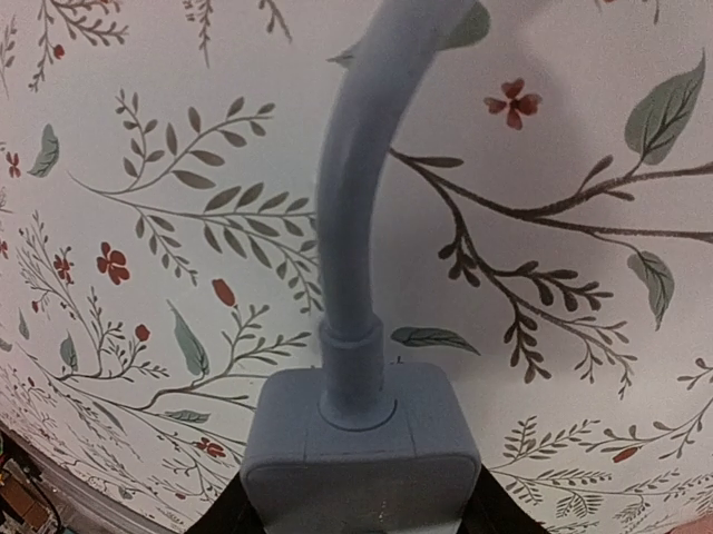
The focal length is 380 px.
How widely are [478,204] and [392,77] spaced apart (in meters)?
0.036

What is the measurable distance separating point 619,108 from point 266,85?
0.265ft

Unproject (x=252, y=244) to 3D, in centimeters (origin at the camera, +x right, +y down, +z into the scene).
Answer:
(-2.9, -0.5, 10.0)

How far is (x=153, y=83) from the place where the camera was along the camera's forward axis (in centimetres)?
8.4

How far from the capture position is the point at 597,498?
124 mm

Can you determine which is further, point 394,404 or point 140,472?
point 140,472

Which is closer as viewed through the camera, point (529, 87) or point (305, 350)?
point (529, 87)

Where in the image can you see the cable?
[354, 167]

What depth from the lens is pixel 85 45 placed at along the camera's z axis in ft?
0.267

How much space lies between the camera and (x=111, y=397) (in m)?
0.159

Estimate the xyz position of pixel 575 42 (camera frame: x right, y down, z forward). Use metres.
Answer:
(0.046, -0.047, 0.062)

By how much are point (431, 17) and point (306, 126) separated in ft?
0.121

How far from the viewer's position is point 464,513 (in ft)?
0.234

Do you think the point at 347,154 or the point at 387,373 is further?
the point at 387,373

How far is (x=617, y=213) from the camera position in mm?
76

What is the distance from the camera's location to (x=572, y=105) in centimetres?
6.8

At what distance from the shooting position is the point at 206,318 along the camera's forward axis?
0.381ft

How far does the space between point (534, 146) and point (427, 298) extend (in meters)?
0.046
